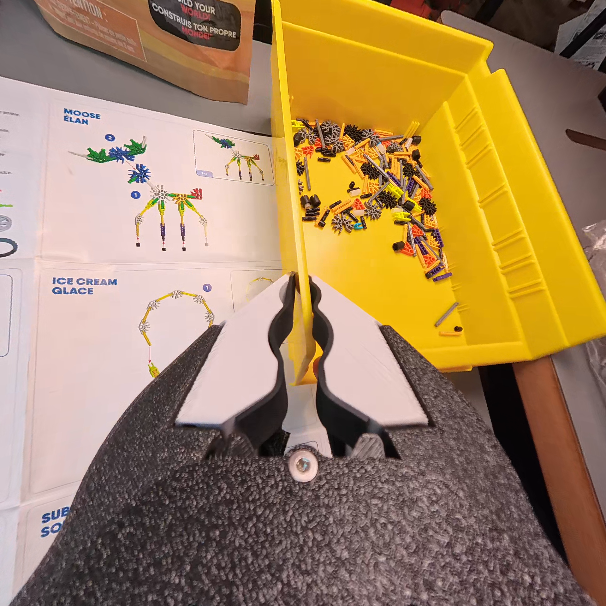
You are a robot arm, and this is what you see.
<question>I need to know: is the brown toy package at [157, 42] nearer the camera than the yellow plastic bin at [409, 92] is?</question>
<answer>yes</answer>
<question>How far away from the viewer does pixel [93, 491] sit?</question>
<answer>Estimated at 5.1 centimeters.</answer>
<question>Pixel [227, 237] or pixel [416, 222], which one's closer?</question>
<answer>Looks like pixel [227, 237].</answer>
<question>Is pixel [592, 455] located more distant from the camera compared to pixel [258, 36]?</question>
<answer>no</answer>
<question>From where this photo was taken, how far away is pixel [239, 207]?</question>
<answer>It's about 23.7 centimeters away.</answer>
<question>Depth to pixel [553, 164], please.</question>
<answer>Looks like 28.7 centimeters.</answer>
